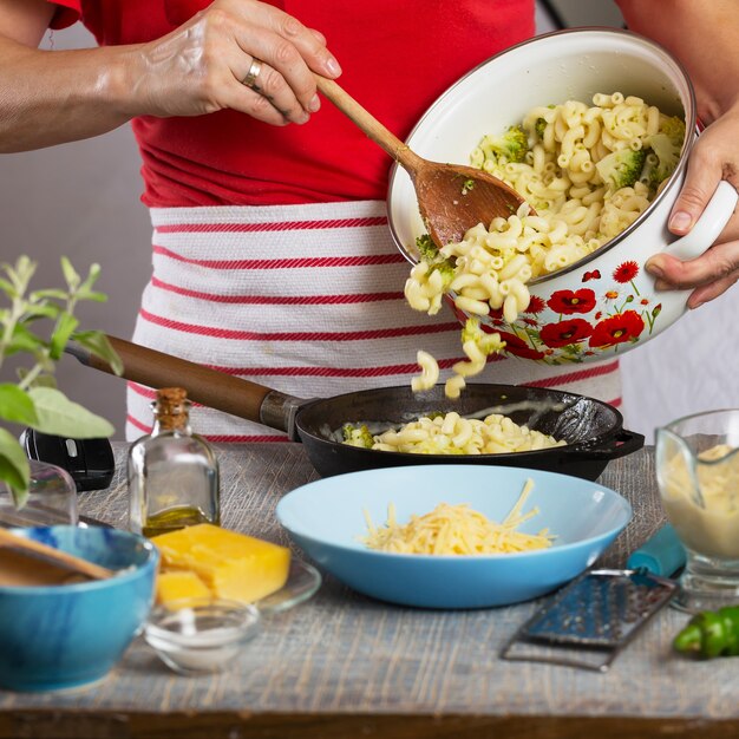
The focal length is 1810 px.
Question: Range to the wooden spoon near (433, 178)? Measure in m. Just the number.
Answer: 1.303

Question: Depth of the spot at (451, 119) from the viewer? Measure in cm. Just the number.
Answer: 136.7

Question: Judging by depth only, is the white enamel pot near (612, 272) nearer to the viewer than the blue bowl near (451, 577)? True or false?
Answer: False

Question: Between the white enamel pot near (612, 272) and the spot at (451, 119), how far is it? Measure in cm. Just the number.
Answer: 22.3

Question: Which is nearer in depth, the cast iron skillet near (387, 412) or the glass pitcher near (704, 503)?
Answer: glass pitcher

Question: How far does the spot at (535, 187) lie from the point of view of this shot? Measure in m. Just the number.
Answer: 1.351

